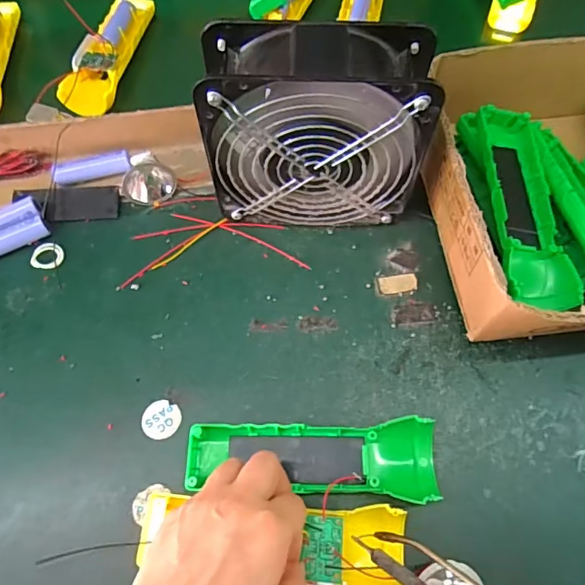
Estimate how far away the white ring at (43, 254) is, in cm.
39.9
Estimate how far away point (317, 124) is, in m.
0.320
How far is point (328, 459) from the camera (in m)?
0.307
